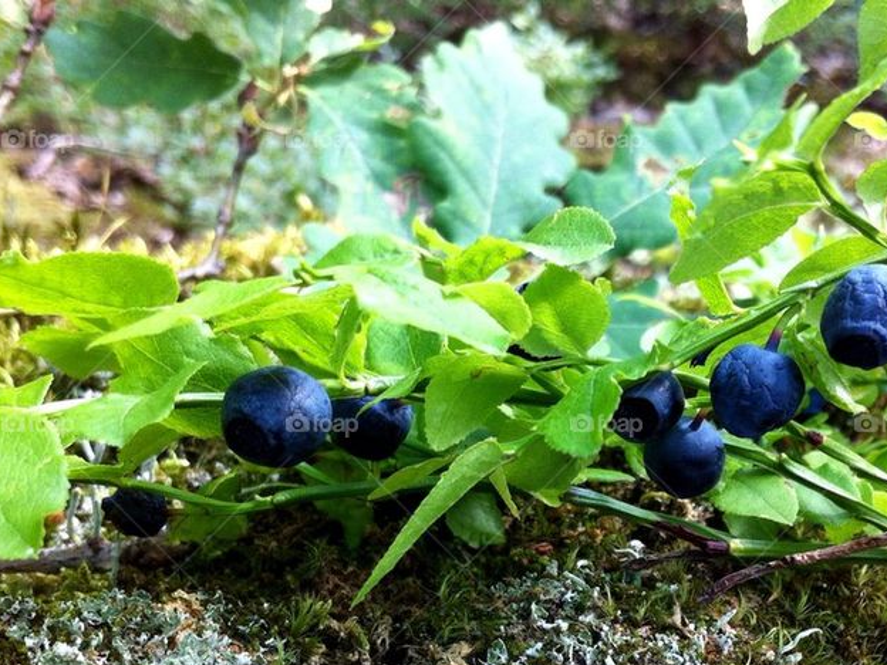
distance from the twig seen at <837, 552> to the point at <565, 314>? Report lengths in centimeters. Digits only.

3.4

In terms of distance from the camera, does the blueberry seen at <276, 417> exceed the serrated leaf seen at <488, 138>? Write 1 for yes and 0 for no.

0

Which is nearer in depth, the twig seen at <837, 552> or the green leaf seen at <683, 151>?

twig

